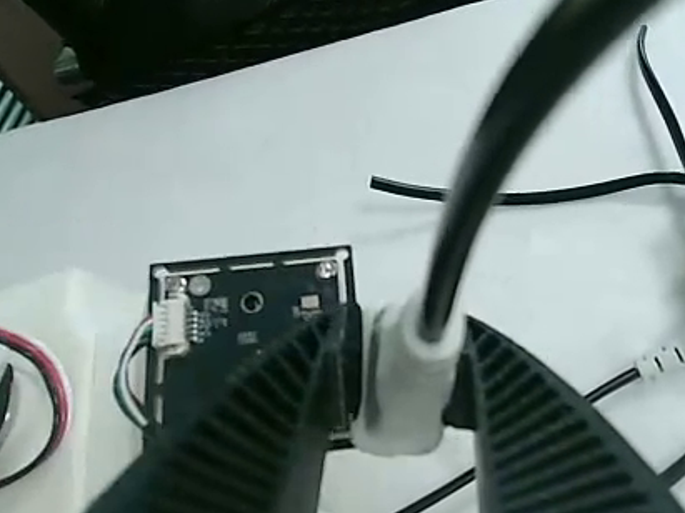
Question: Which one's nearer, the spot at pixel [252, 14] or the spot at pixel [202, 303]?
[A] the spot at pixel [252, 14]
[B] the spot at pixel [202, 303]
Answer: [B] the spot at pixel [202, 303]

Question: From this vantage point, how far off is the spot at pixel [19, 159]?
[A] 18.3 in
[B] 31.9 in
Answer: [A] 18.3 in

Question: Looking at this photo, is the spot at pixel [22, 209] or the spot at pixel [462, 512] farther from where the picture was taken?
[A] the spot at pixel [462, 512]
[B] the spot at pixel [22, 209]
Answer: [B] the spot at pixel [22, 209]

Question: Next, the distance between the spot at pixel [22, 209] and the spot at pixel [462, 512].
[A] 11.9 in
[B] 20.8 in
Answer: [A] 11.9 in

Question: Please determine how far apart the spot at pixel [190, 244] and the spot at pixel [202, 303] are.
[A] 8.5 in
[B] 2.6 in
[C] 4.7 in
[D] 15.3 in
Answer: [A] 8.5 in

